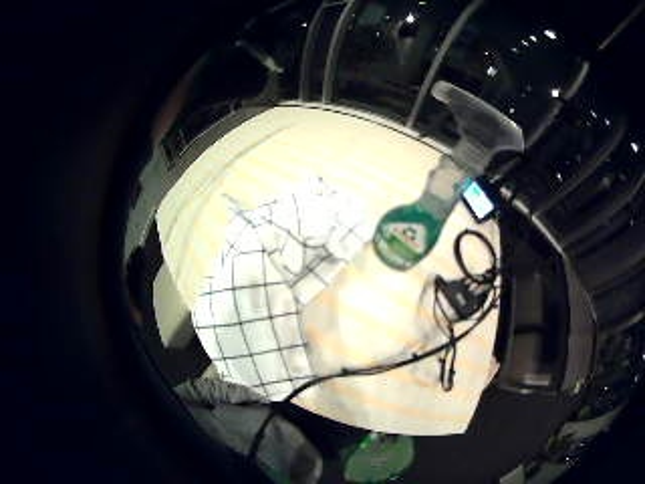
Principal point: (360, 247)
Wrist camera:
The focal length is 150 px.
The spot at pixel [236, 230] has a depth from the camera of 11.0 inches.
From the lens, the spot at pixel [303, 321] is about 9.4 inches away.
The estimated depth of the spot at pixel [369, 172] from the camera is 16.3 inches.
The camera sees the spot at pixel [269, 313] at a depth of 9.2 inches.
The spot at pixel [323, 136] lies at roughly 18.6 inches from the camera.
The range from the camera to the spot at pixel [383, 238] is 9.5 inches.
The spot at pixel [303, 321] lies at a distance from the spot at pixel [236, 230] of about 9.7 inches.
Measured from the camera, the spot at pixel [367, 277] is 11.4 inches away.
